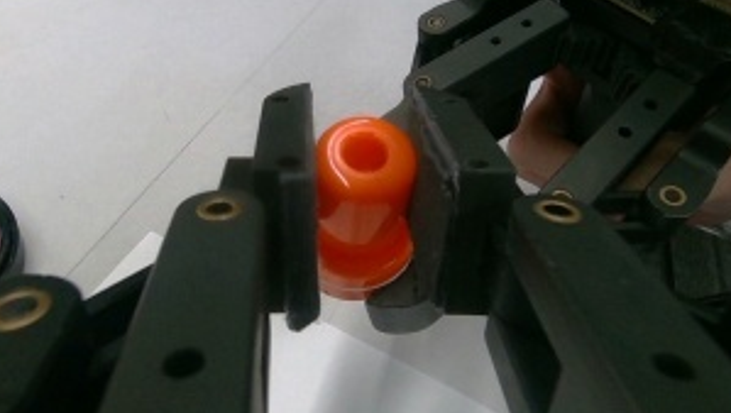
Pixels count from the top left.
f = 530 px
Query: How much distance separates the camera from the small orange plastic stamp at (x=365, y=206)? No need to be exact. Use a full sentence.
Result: The photo places the small orange plastic stamp at (x=365, y=206) at a depth of 0.10 m.
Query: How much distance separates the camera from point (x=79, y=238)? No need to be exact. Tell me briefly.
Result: The photo places point (x=79, y=238) at a depth of 0.19 m.
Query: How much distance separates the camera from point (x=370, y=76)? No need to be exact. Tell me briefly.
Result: The photo places point (x=370, y=76) at a depth of 0.30 m.
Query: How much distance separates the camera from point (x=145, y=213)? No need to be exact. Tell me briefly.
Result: The photo places point (x=145, y=213) at a depth of 0.21 m.
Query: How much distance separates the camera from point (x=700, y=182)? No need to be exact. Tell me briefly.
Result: The photo places point (x=700, y=182) at a depth of 0.12 m.
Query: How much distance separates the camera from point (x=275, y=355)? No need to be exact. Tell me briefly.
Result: The photo places point (x=275, y=355) at a depth of 0.18 m.
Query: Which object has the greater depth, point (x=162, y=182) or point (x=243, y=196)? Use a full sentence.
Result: Depth comparison of point (x=162, y=182) and point (x=243, y=196): the farther is point (x=162, y=182).
